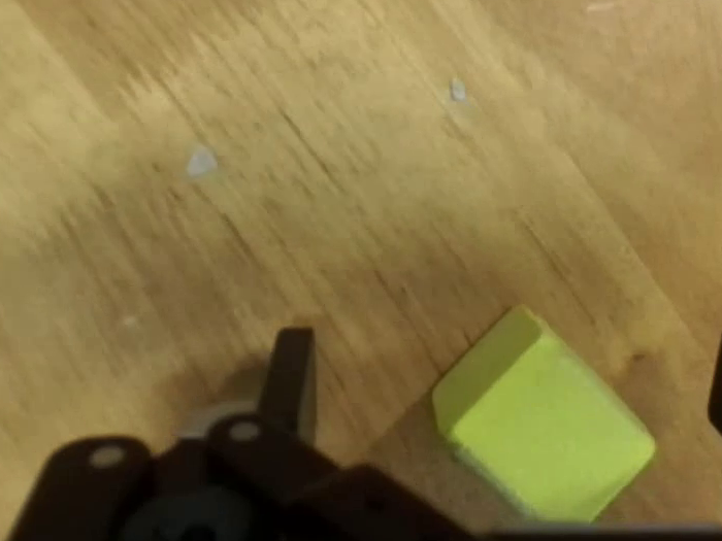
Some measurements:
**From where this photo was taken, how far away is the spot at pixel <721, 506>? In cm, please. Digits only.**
18.1

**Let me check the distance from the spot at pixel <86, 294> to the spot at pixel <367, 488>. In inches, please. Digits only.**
3.7

